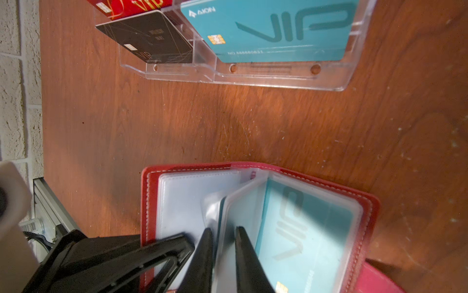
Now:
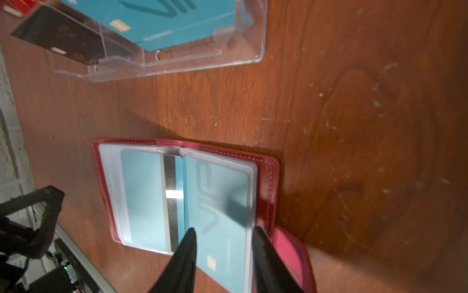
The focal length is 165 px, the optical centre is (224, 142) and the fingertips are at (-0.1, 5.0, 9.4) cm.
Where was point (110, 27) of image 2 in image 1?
[205, 39]
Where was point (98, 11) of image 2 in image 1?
[209, 27]
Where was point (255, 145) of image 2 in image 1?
[322, 163]
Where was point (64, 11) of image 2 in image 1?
[170, 18]
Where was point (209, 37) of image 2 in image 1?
[293, 62]
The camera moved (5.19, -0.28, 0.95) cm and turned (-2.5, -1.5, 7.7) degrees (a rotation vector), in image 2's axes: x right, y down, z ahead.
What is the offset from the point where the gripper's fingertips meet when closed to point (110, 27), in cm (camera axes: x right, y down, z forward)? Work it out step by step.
In image 1: (205, 39)
Lens distortion: small
Without the rotation = (205, 39) rotated by (2.5, 1.5, -7.7) degrees = (194, 32)
Disparity in x = 194 - 110 = 84 px
Pixels from centre = 194 - 224 = -30 px
Depth = (focal length * move right - pixels from centre * move ahead) / disparity = (165 * 5.19 - (-30) * 0.95) / 84 = (856.35 - (-28.5)) / 84 = 884.85 / 84 = 10.5 cm
Right of the camera ≈ -7.2 cm
Down from the camera ≈ -6.9 cm
From the fingertips = (right, down, depth) - fingertips = (-7.2, -6.9, 10.5) - (-0.1, 5.0, 9.4) = (-7.1, -11.9, 1.1) cm
Between the fingers? no
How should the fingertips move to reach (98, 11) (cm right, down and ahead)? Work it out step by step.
In image 1: (209, 27)
Lens distortion: small
Without the rotation = (209, 27) rotated by (2.5, 1.5, -7.7) degrees = (197, 19)
Disparity in x = 197 - 98 = 99 px
Pixels from centre = 197 - 224 = -27 px
Depth = (focal length * move right - pixels from centre * move ahead) / disparity = (165 * 5.19 - (-27) * 0.95) / 99 = (856.35 - (-25.65)) / 99 = 882 / 99 = 8.9 cm
Right of the camera ≈ -6.8 cm
Down from the camera ≈ -6.7 cm
From the fingertips = (right, down, depth) - fingertips = (-6.8, -6.7, 8.9) - (-0.1, 5.0, 9.4) = (-6.7, -11.7, -0.5) cm
Between the fingers? no
